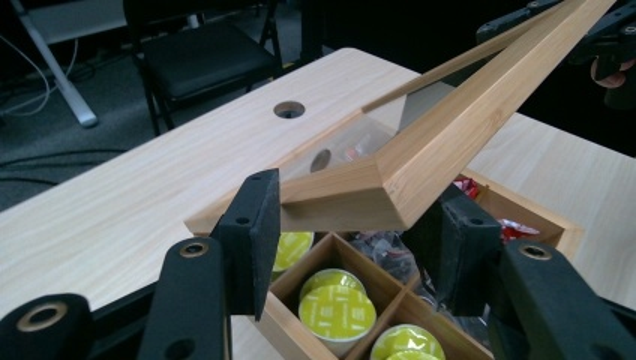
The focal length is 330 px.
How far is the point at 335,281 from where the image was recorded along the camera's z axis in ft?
0.825

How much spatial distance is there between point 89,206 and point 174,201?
3.84 inches

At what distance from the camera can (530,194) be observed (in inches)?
15.48

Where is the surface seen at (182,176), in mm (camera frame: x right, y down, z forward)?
(-168, -4, 407)

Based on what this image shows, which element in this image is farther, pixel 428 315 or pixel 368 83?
pixel 368 83

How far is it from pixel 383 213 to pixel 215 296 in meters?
0.045

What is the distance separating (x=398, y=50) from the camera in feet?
4.409

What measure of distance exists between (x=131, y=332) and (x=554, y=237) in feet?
1.037

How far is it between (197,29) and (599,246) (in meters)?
1.325

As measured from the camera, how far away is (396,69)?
608mm

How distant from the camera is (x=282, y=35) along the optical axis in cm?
208.3

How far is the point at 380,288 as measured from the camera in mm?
248

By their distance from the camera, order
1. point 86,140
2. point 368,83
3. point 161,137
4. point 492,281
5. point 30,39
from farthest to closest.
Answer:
point 30,39 → point 86,140 → point 368,83 → point 161,137 → point 492,281

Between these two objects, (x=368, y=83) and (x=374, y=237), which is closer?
(x=374, y=237)

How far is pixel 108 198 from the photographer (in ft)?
1.247

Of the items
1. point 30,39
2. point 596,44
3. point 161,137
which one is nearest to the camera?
point 596,44

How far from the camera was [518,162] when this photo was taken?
0.432 meters

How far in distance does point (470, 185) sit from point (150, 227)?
331mm

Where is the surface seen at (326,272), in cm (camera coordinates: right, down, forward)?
(0.8, 7.3, 25.4)

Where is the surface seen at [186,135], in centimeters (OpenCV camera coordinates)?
(-18.5, -6.2, 46.4)

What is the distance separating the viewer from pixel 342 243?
25.7 cm

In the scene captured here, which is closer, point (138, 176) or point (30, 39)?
point (138, 176)

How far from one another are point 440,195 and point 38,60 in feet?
7.408
